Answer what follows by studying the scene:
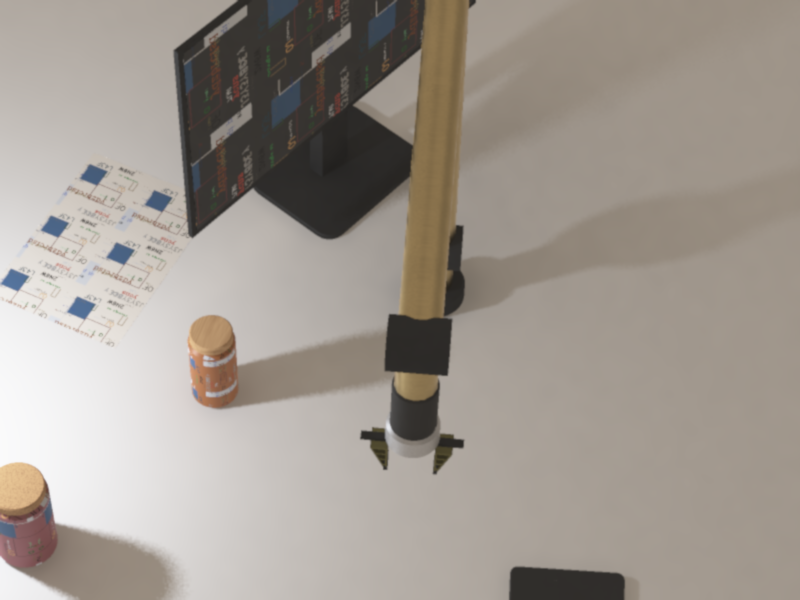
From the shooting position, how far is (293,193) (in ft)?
11.680

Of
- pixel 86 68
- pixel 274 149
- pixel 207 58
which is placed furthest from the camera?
pixel 86 68

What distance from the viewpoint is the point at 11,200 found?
11.664 feet

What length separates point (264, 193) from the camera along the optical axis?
3.559 metres

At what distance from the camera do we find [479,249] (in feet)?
11.536

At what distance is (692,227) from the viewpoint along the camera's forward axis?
354.8 cm

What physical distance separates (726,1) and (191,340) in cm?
111.8

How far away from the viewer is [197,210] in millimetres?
3318

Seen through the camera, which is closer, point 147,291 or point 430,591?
point 430,591

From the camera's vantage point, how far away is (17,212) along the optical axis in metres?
3.542

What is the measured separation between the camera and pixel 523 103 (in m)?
3.688

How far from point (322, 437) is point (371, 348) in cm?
16.5

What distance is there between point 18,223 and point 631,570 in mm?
1035

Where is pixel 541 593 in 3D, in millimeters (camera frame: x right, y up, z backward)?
(185, -383, -3163)

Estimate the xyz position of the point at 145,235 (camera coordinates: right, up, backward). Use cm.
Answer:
(-37.0, 9.4, -352.0)

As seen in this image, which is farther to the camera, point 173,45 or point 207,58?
point 173,45

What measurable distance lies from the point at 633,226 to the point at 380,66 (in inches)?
17.23

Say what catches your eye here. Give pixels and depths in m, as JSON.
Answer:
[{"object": "monitor", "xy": [293, 108], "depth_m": 3.370}]
